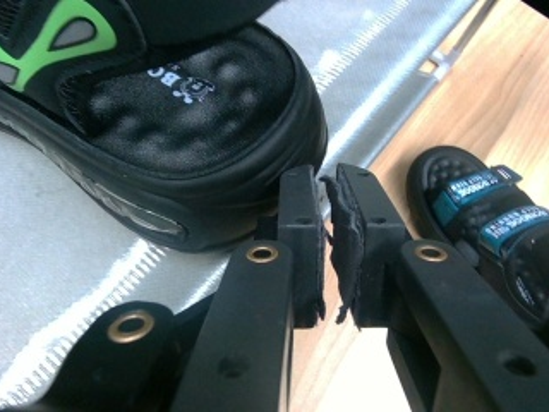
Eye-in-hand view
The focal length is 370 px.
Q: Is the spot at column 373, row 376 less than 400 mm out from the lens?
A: Yes
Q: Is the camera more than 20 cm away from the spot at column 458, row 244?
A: Yes
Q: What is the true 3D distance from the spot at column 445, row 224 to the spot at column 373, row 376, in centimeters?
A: 13.0 cm
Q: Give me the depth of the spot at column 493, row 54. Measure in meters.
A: 0.393 m
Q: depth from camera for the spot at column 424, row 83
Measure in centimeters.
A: 36.6 cm
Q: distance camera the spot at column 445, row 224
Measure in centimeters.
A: 28.5 cm
